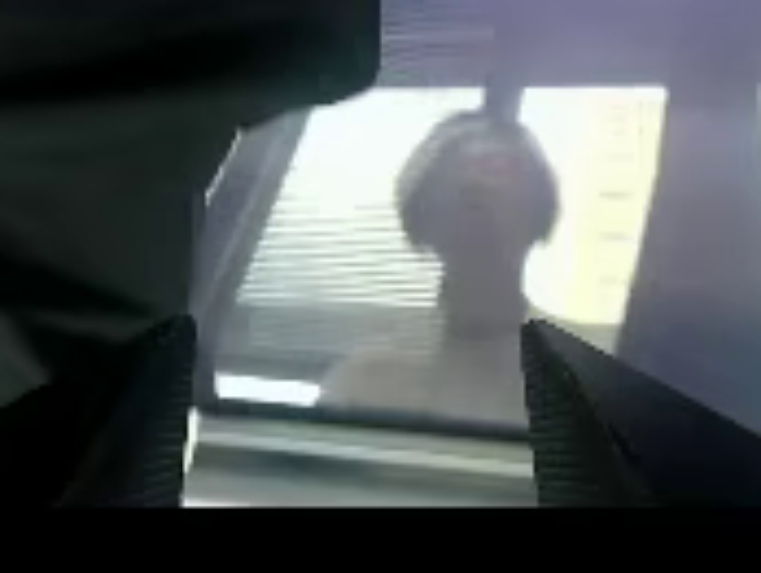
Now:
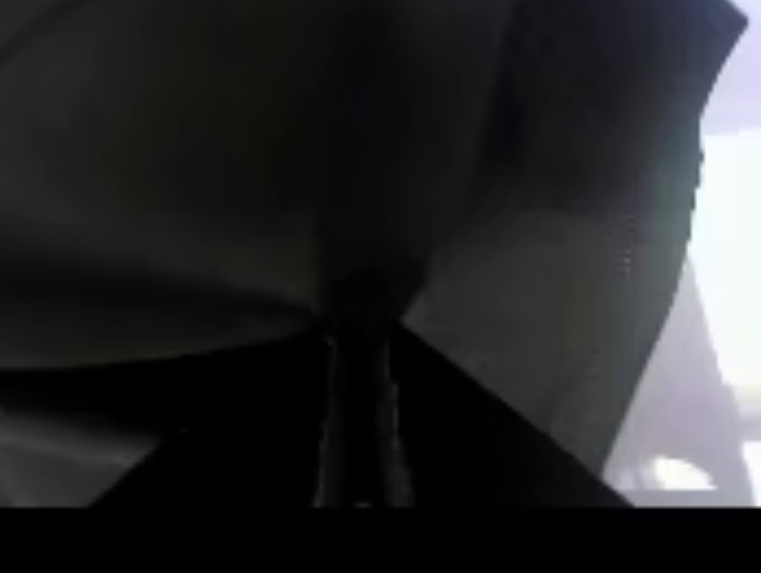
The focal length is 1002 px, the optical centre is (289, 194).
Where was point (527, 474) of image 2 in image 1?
on the gripper
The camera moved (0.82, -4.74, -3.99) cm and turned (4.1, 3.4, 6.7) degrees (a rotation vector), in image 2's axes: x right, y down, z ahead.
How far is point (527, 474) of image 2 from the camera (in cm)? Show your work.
In image 1: it moves with the camera, so can't triangulate
Depth ≈ 10.5 cm
